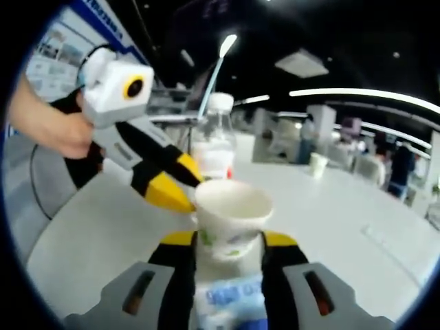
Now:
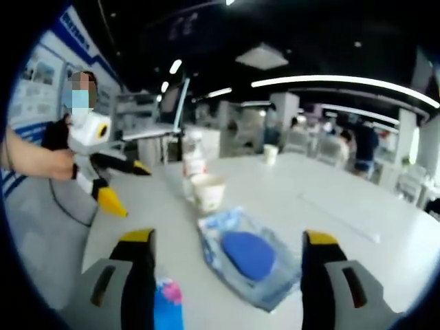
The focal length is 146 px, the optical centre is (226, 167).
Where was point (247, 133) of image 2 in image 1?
[282, 143]
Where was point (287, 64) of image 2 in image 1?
[327, 73]
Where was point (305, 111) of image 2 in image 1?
[343, 126]
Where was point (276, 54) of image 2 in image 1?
[316, 62]
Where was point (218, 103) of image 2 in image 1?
[255, 110]
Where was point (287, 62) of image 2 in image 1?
[327, 71]
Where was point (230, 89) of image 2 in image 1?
[268, 97]
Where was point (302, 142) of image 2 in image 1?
[340, 158]
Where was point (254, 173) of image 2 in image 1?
[300, 188]
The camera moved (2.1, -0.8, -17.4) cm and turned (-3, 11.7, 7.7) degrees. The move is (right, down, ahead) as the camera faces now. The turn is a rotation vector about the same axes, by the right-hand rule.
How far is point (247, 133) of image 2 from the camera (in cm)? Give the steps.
In image 1: (282, 143)
Lens distortion: small
Corrected for the turn = (282, 143) rotated by (3, -11.7, -7.7) degrees = (246, 131)
Shift in y = 131 − 133 = -2 px, too small to triangulate
Depth by eye ≈ 387.1 cm
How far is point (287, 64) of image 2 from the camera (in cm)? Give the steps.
In image 1: (327, 73)
Lens distortion: too large to triangulate
Depth by eye ≈ 262.8 cm
